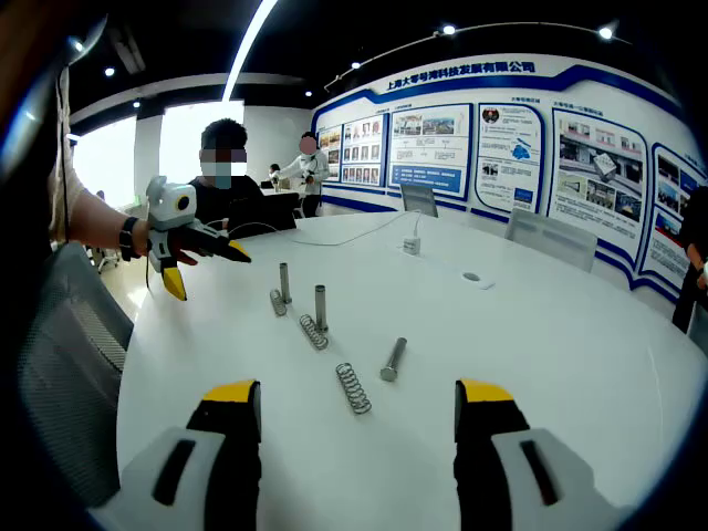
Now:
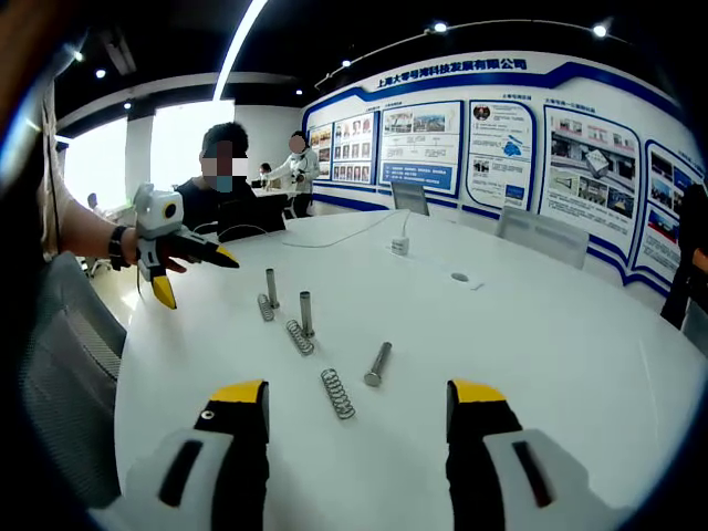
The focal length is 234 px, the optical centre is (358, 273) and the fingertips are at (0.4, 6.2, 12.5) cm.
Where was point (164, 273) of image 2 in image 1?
[175, 265]
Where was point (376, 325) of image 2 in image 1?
[387, 323]
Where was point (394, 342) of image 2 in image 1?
[408, 338]
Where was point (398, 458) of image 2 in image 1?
[412, 455]
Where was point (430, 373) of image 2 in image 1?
[441, 371]
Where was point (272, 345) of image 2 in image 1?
[285, 340]
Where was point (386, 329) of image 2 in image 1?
[397, 326]
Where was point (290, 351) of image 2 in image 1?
[303, 345]
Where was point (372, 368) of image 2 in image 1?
[387, 363]
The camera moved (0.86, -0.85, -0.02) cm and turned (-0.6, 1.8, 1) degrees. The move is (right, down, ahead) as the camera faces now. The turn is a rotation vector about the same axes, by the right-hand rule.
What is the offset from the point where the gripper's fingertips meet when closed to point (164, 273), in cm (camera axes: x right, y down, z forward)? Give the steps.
In image 1: (175, 265)
Lens distortion: too large to triangulate
Depth ≈ 21.2 cm
Right of the camera ≈ -23.5 cm
Down from the camera ≈ 0.0 cm
Offset = (right, down, depth) - fingertips = (-23.5, 0.0, 21.2) - (0.4, 6.2, 12.5) = (-23.9, -6.2, 8.7) cm
Is that point where the fingertips would close? no
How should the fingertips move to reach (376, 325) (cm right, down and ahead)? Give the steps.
In image 1: (387, 323)
Lens distortion: small
With the camera's turn undone = (387, 323) rotated by (0.6, -1.8, -1) degrees = (380, 320)
Parallax in y = 320 - 325 = -5 px, too small to triangulate
Depth ≈ 29.8 cm
Right of the camera ≈ 2.4 cm
Down from the camera ≈ 6.8 cm
Offset = (right, down, depth) - fingertips = (2.4, 6.8, 29.8) - (0.4, 6.2, 12.5) = (2.0, 0.6, 17.3) cm
Is that point where the fingertips would close? no
